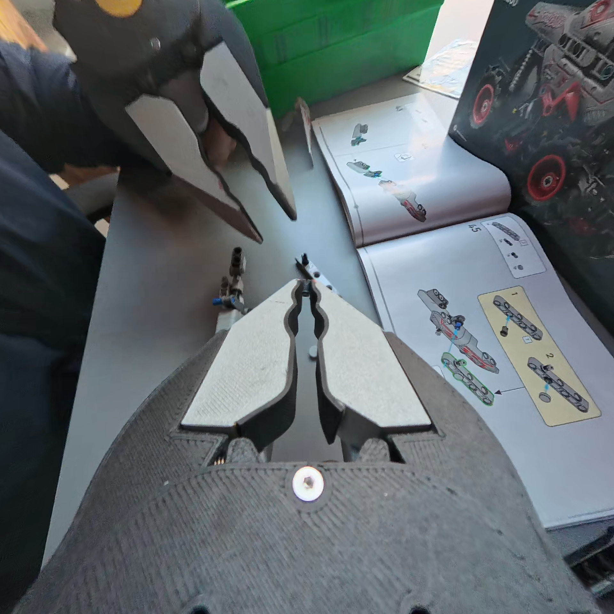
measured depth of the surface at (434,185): 21.0cm.
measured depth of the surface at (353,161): 24.9cm.
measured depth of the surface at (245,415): 6.6cm.
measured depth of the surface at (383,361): 8.3cm.
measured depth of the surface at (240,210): 16.0cm.
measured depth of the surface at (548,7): 14.7cm.
